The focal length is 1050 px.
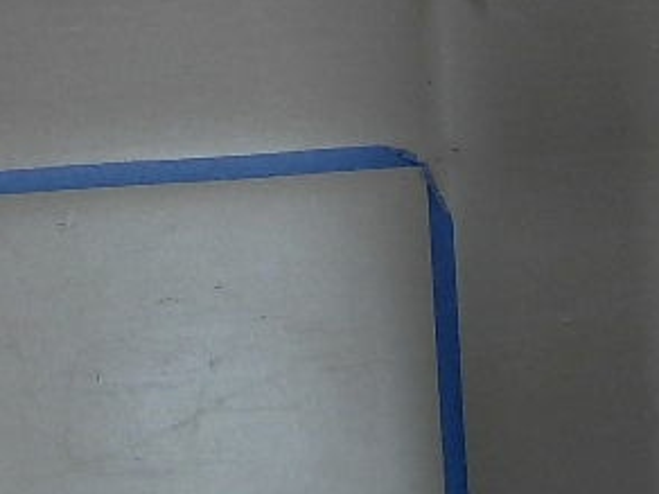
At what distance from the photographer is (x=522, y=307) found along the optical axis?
441 mm

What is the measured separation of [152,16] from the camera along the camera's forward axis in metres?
0.434

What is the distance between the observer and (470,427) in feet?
1.479

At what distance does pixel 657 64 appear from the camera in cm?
42.2

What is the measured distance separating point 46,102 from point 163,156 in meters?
0.053

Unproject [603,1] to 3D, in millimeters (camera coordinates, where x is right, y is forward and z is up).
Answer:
(112, 420, 101)

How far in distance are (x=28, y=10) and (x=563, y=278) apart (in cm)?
24.9

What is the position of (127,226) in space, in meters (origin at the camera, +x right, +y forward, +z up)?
(-0.085, 0.448, 0.009)

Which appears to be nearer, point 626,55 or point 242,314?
point 626,55

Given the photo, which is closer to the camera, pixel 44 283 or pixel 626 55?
pixel 626 55

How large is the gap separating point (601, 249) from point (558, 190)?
0.031m

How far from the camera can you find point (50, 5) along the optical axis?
436mm

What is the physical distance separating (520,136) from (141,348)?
18.5 centimetres

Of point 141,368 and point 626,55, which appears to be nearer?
point 626,55

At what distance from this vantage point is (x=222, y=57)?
1.426 ft

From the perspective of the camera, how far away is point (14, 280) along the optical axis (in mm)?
455

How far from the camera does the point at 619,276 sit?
0.436 meters

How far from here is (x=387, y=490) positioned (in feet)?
1.501

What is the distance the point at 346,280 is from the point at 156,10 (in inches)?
5.39

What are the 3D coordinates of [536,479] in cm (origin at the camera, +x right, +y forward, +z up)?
(9.0, 45.2, -10.1)

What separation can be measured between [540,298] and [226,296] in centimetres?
13.3
